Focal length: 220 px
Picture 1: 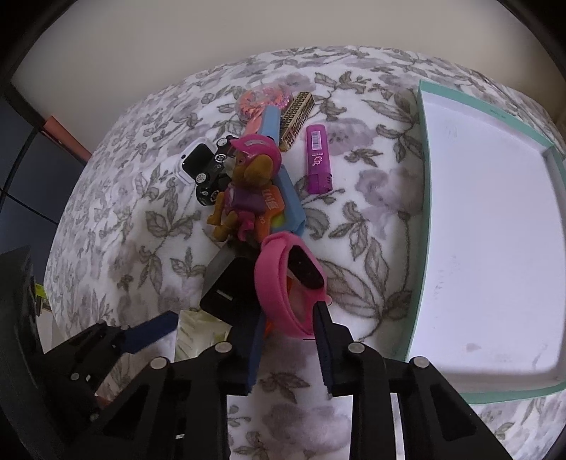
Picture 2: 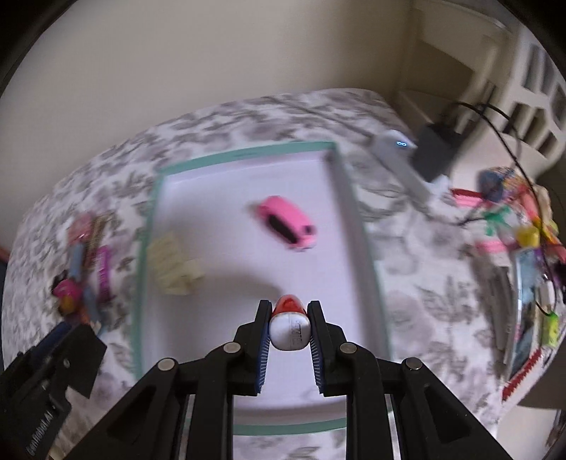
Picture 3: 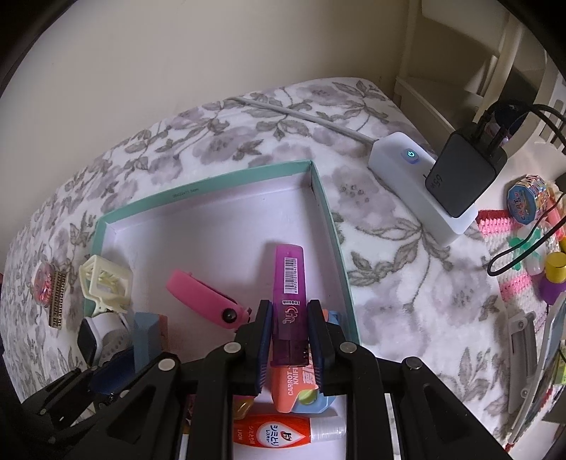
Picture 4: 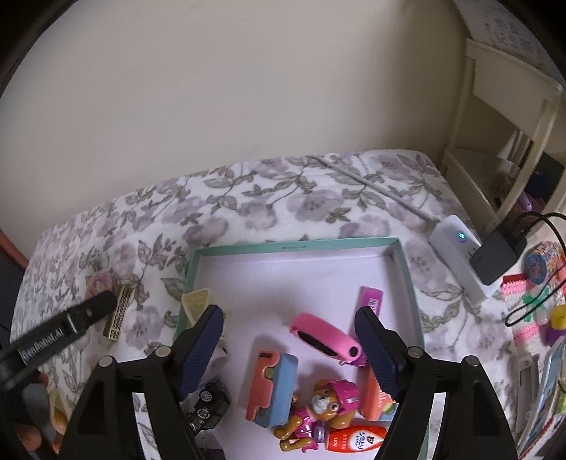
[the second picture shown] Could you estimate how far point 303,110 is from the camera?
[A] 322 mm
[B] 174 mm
[A] 322 mm
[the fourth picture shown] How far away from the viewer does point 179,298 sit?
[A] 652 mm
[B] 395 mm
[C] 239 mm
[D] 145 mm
[C] 239 mm
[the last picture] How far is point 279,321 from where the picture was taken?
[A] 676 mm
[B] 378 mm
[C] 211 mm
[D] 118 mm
[C] 211 mm
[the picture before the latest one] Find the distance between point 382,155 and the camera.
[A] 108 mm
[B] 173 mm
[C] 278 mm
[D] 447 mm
[B] 173 mm
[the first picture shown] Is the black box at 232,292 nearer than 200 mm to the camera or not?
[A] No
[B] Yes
[B] Yes
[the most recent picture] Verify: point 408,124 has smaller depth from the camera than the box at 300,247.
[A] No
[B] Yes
[A] No
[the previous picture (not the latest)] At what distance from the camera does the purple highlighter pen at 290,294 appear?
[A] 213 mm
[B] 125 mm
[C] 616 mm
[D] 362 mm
[B] 125 mm
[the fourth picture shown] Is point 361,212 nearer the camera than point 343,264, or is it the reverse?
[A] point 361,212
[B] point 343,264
[B] point 343,264
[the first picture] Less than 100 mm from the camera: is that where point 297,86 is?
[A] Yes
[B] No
[B] No
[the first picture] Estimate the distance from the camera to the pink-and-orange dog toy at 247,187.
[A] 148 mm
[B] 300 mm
[A] 148 mm
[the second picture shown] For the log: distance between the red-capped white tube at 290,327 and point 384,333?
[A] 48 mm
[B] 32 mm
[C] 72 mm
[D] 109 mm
[D] 109 mm
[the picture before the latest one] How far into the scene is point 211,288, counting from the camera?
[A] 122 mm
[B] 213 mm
[A] 122 mm
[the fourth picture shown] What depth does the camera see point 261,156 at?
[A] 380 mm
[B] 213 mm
[A] 380 mm
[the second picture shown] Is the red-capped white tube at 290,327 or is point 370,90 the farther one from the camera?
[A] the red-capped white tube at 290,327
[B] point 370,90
[B] point 370,90
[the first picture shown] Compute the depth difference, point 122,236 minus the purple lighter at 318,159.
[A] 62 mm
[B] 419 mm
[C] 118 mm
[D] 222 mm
[A] 62 mm
